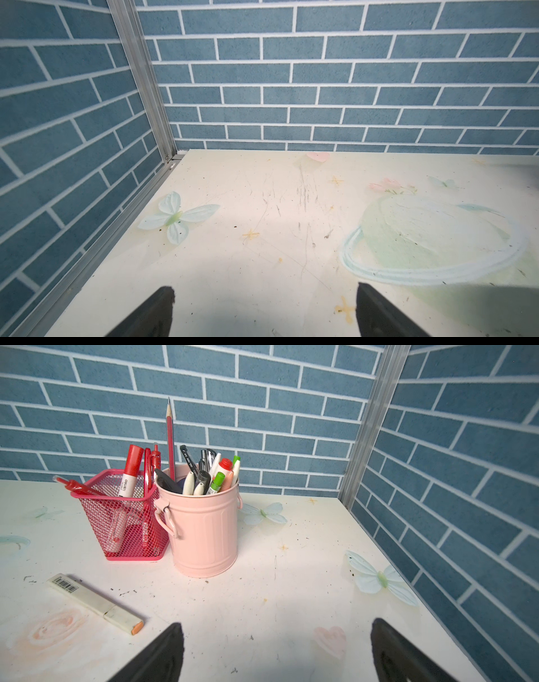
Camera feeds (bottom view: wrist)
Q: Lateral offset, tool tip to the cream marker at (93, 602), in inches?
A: left by 7.8 inches
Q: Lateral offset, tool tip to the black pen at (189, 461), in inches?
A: left by 4.3 inches
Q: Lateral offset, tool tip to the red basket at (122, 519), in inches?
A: left by 7.5 inches
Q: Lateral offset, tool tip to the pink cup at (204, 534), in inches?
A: left by 3.2 inches
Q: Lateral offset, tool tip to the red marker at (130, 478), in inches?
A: left by 7.8 inches
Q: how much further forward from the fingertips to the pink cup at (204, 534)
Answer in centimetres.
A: approximately 13.0 centimetres
